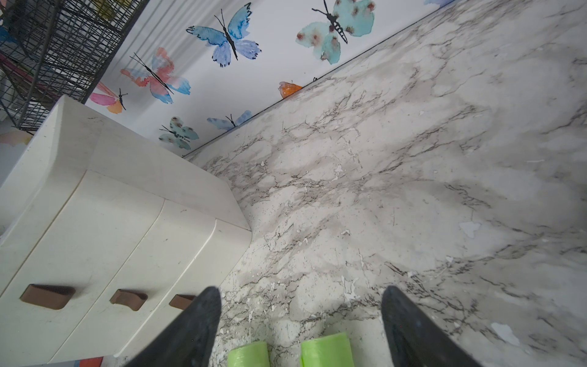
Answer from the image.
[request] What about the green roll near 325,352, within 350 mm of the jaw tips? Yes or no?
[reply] yes
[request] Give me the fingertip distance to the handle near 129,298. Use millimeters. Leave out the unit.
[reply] 305
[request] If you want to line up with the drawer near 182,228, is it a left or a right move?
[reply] left
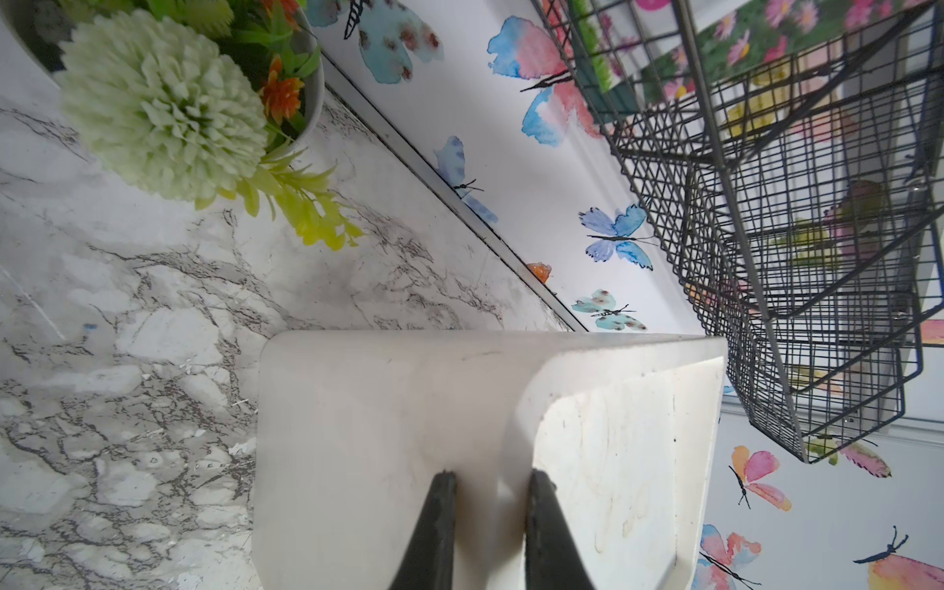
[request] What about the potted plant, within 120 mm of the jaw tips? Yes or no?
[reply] no
